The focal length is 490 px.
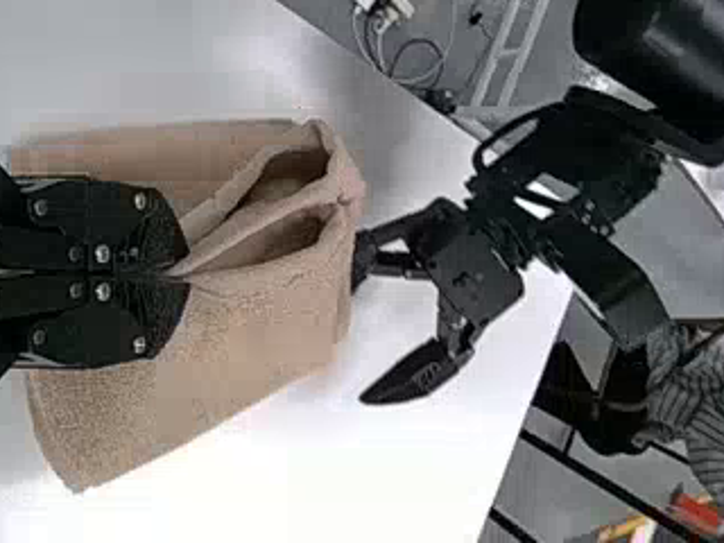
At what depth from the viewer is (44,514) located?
12.27 inches

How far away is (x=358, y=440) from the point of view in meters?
0.48

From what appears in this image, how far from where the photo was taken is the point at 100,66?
0.876ft

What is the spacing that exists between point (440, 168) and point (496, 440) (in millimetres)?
386

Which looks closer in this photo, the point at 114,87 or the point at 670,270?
the point at 114,87

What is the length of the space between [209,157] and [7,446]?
0.21m

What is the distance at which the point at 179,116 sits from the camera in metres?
0.30

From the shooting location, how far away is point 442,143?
0.44m

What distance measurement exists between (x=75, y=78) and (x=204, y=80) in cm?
7.3

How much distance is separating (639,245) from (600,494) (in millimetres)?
1863

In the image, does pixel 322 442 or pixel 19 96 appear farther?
pixel 322 442

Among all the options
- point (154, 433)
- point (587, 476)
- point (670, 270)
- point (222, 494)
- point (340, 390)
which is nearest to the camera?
point (154, 433)

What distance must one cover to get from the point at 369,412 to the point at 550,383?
175.1cm

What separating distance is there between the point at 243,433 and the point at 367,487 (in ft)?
0.59

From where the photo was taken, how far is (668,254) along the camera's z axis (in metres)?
3.02

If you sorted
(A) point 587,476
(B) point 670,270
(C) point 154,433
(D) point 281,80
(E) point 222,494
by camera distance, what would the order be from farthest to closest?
1. (B) point 670,270
2. (A) point 587,476
3. (E) point 222,494
4. (D) point 281,80
5. (C) point 154,433

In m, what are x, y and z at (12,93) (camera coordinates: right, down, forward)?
(-0.180, -0.091, 0.246)

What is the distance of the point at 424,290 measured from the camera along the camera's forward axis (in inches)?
18.93

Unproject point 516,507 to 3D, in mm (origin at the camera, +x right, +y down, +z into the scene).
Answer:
(858, 1311, 2726)

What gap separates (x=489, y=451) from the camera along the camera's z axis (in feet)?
2.11

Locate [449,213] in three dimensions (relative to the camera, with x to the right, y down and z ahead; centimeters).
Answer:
(6.0, -4.0, 34.2)

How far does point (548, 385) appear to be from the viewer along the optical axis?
2.02 m

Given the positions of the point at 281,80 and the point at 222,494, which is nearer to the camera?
the point at 281,80
